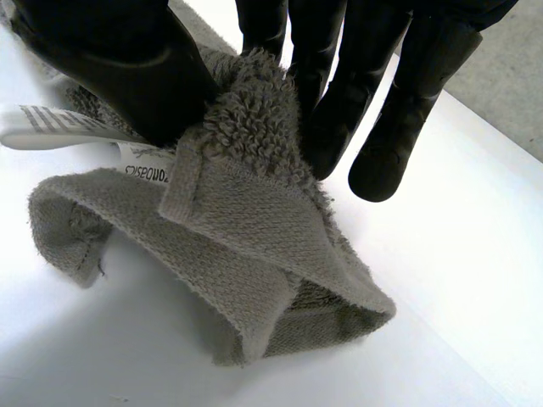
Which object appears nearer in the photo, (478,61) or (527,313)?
(527,313)

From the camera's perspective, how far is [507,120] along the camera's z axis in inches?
22.65

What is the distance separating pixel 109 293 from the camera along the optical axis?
14.0 centimetres

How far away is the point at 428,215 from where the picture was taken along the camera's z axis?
276 mm

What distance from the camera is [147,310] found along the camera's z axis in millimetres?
141

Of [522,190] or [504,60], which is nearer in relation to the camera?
[522,190]

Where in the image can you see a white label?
[51,127]

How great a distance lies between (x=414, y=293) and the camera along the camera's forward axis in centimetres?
21.2

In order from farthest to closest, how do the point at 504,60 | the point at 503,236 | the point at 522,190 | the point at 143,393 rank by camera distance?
the point at 504,60, the point at 522,190, the point at 503,236, the point at 143,393

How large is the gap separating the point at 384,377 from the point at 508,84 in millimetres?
595

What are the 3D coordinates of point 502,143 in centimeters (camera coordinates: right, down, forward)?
(37.3, -9.1, 52.7)

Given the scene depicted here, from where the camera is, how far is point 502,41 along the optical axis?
542 millimetres

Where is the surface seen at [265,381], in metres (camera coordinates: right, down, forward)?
(-0.001, 0.078, 0.142)

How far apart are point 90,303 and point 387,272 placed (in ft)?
0.561

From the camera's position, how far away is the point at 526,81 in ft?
1.779

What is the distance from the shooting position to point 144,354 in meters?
0.133

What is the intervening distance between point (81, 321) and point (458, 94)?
67.9 cm
